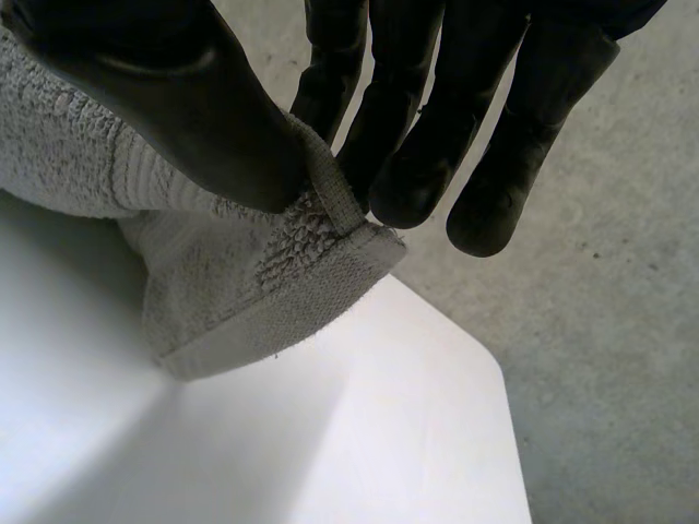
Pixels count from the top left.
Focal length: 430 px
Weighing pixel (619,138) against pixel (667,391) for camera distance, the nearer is pixel (619,138).
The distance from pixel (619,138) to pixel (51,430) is 651 millimeters.
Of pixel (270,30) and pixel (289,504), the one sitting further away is pixel (270,30).
